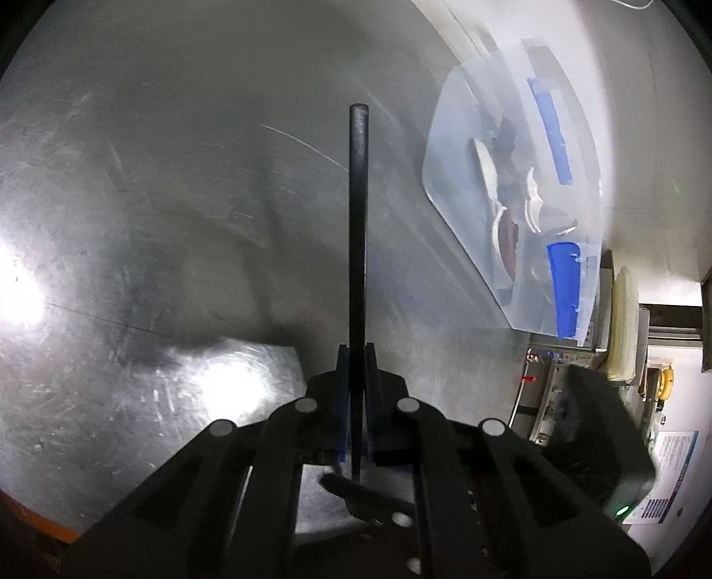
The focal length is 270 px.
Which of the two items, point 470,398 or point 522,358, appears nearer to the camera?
point 470,398

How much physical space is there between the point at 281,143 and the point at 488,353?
1.126ft

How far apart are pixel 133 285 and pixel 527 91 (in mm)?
503

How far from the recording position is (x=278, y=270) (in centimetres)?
12.6

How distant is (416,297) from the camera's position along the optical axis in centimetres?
20.3

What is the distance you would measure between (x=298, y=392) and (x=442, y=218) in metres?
0.184

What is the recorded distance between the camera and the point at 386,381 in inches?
3.76

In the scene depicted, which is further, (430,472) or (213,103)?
(213,103)

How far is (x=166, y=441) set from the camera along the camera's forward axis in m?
0.085

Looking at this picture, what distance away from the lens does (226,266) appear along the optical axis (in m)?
0.109

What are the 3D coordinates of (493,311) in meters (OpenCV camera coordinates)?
(0.185, 0.032, 0.335)

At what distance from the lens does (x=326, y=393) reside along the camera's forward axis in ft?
0.290

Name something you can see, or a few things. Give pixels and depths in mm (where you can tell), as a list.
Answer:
- clear plastic bin (525,187)
- black box (592,428)
- steel table (178,201): 92 mm
- long black chopstick (358,223): 86 mm

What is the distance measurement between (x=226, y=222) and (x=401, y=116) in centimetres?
16.5

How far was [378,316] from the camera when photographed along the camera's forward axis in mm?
175

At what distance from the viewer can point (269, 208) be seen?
12.2cm

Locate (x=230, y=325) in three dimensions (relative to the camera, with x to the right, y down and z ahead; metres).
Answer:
(-0.055, 0.017, 0.110)

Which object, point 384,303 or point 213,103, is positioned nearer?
point 213,103
